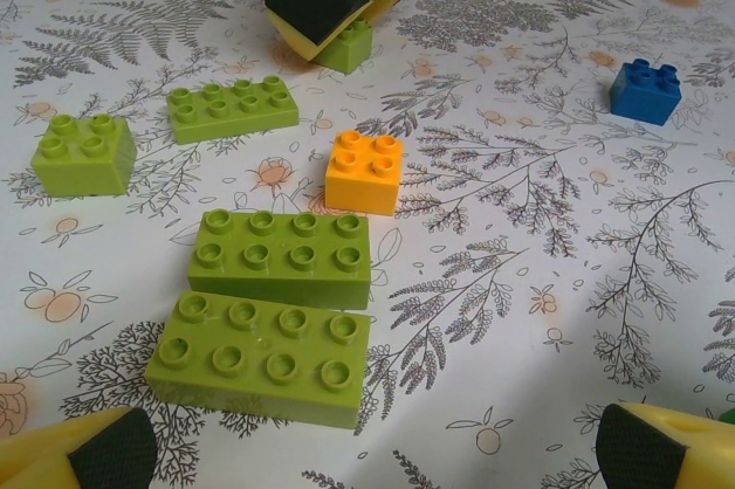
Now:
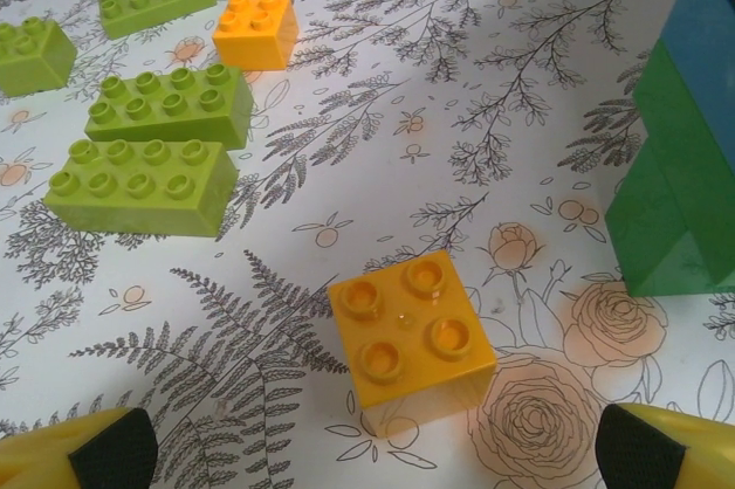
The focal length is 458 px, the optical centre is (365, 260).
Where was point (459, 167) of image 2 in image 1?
[607, 362]
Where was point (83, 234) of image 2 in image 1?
[173, 408]
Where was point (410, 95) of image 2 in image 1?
[533, 267]
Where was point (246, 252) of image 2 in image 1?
[396, 453]
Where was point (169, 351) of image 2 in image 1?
out of view
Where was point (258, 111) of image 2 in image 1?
[372, 263]
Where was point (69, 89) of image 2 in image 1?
[131, 198]
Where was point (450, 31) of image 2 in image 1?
[553, 199]
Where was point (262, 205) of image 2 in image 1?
[403, 389]
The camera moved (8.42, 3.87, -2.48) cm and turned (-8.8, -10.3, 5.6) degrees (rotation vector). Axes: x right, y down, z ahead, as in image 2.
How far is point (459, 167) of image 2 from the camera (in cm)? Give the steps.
Same point in image 1: (607, 362)
Lens distortion: small
Corrected for the turn = (607, 362) rotated by (8.8, 10.3, -5.6) degrees = (725, 267)
Parallax in x = 725 − 459 = 266 px
Pixels from centre = 725 − 365 = 360 px
Depth = (focal length × move right − pixels from centre × move ahead) / parallax = (458 × 8.42 − 360 × (-2.48)) / 266 = (3856.36 − (-892.8)) / 266 = 4749.16 / 266 = 17.9 cm
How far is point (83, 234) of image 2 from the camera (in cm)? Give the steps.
Same point in image 1: (173, 408)
Lens distortion: small
Corrected for the turn = (173, 408) rotated by (8.8, 10.3, -5.6) degrees = (280, 340)
Parallax in x = 280 − 83 = 197 px
Pixels from centre = 280 − 365 = -85 px
Depth = (focal length × move right − pixels from centre × move ahead) / parallax = (458 × 8.42 − (-85) × (-2.48)) / 197 = (3856.36 − 210.8) / 197 = 3645.56 / 197 = 18.5 cm
